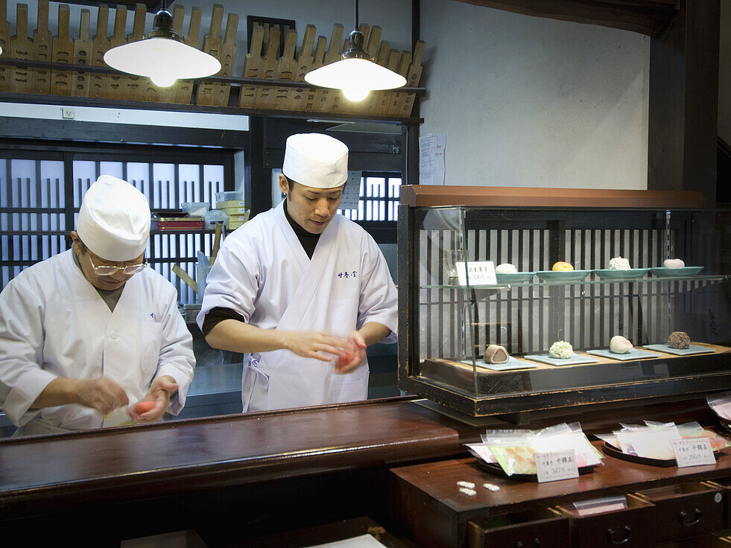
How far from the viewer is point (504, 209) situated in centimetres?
193

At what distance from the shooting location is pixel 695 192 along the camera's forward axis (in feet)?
8.19

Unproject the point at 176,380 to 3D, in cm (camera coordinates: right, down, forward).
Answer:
(-66, 37, 225)

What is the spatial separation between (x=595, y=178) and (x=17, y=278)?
2436 millimetres

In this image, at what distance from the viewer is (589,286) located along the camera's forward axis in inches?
82.2

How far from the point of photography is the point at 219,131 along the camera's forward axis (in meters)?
5.72

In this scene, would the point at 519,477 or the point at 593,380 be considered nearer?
the point at 519,477

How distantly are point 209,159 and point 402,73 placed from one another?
2.47m

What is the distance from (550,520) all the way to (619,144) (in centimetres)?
199

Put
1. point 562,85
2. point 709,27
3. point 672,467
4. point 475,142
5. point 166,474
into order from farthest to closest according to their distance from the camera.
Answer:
point 475,142, point 562,85, point 709,27, point 672,467, point 166,474

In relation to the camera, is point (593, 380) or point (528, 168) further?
point (528, 168)

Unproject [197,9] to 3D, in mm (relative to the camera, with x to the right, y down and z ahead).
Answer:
(-929, -1461, 3571)

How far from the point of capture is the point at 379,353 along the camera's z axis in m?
4.87

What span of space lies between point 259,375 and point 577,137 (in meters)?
1.86

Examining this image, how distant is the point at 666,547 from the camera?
1.68 m

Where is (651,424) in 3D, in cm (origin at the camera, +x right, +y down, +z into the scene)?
(85, 45, 194)

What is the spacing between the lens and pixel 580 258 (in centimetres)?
213

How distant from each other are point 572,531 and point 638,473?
12.4 inches

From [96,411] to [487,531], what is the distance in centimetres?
133

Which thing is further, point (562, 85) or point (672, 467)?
point (562, 85)

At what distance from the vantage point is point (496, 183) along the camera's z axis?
372 centimetres

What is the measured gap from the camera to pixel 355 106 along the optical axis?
406cm

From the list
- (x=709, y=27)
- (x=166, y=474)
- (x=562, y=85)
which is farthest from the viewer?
(x=562, y=85)
